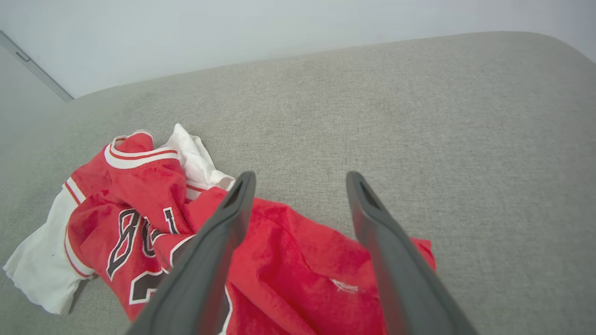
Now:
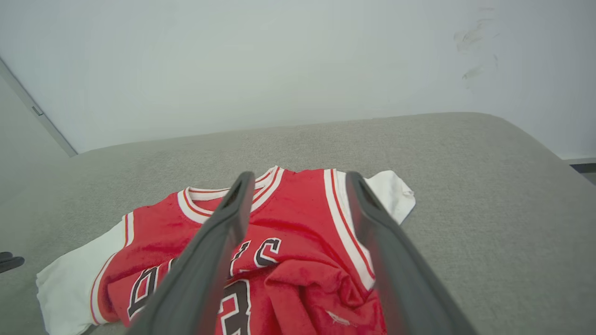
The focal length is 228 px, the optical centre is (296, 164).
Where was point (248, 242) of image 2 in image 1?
hidden
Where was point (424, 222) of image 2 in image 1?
[453, 168]
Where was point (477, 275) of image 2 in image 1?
[515, 233]
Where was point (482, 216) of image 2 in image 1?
[527, 161]
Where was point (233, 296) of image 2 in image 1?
hidden
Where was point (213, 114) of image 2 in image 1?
[207, 47]
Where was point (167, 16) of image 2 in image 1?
out of view
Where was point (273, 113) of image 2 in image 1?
[274, 42]
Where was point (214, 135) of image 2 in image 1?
[205, 70]
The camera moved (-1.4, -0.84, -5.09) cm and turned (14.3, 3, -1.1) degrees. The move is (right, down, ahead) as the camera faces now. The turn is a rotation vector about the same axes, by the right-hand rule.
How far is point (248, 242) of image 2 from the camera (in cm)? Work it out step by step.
In image 1: hidden, so can't triangulate
Estimated depth ≈ 23.4 cm
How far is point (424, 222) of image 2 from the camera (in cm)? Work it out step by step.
In image 1: (453, 168)
Lens distortion: small
With the camera's turn undone = (453, 168) rotated by (-14.3, -3, 1.1) degrees = (441, 228)
Parallax in x = 441 - 424 = 17 px
Pixels from centre = 441 - 296 = 145 px
Depth = (focal length * move right - pixels from centre * move ahead) / parallax = (228 * (-1.4) - 145 * (-5.09)) / 17 = (-319.2 - (-738.05)) / 17 = 418.85 / 17 = 24.6 cm
